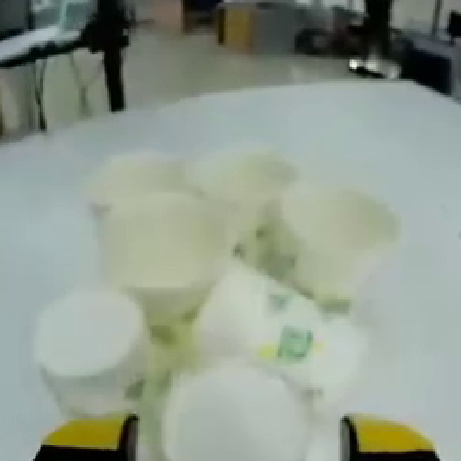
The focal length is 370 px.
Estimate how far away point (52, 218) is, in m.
0.336
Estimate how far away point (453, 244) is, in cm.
32.0
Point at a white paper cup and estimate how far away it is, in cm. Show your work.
Position in the image: (332, 233)
Edges: (279, 209), (373, 267)
Apparent size = √((373 - 279)² + (267 - 209)²) = 110 px
Physical size ≈ 6.1 cm
Distance from the camera = focal length × physical size / apparent size = 370 × 6.1 / 110 = 20.5 cm
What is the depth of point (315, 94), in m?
0.680
